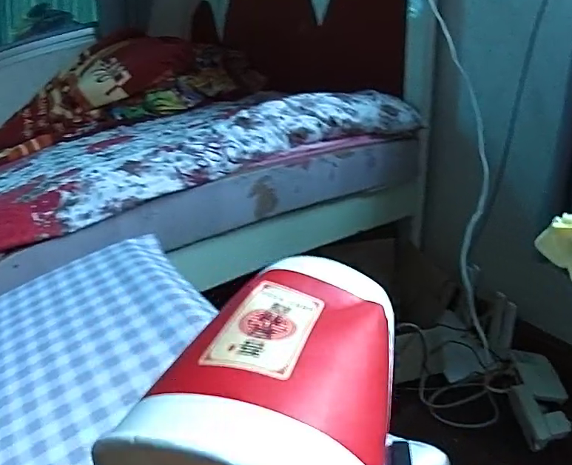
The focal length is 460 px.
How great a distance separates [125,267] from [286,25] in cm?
112.8

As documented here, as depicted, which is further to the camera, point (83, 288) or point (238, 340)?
point (83, 288)

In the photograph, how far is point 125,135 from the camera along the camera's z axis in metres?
1.125

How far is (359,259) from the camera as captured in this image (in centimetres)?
109.8

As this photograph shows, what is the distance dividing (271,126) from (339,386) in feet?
2.678

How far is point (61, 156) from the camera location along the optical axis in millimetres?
1006

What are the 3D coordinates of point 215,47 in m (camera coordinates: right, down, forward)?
(-0.284, -0.699, 1.600)

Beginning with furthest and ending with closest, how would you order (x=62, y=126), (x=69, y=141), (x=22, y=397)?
(x=62, y=126), (x=69, y=141), (x=22, y=397)

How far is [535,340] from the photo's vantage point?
0.923m

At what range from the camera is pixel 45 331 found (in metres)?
0.439

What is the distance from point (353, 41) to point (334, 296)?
117.5 cm

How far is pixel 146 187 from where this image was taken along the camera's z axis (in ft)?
2.345

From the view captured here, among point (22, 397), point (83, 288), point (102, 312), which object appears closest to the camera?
point (22, 397)

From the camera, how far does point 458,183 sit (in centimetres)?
103.4

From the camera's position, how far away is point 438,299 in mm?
937

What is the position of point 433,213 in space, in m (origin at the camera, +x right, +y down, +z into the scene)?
(0.372, -0.056, 1.115)

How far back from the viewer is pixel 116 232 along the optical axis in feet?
2.272

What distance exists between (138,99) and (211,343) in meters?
1.472

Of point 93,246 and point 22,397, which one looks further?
point 93,246

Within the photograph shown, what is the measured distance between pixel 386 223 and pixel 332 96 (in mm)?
335

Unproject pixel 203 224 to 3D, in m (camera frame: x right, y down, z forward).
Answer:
(-0.144, -0.017, 0.791)

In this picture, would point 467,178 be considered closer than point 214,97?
Yes

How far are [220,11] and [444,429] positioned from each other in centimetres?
175.7
